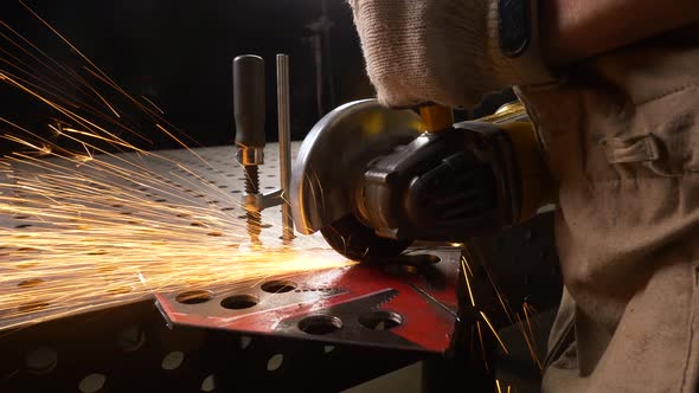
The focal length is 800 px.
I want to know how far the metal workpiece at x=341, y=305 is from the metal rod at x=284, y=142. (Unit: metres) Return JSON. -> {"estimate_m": 0.265}
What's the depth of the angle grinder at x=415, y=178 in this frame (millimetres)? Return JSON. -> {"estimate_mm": 692}
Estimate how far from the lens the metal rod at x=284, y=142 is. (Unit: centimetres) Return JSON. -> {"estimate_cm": 92.6}
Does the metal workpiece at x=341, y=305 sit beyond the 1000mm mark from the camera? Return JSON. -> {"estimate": false}
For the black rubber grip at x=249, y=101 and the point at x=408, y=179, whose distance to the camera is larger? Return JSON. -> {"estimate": "black rubber grip at x=249, y=101"}
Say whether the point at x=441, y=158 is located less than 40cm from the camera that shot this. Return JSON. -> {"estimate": false}
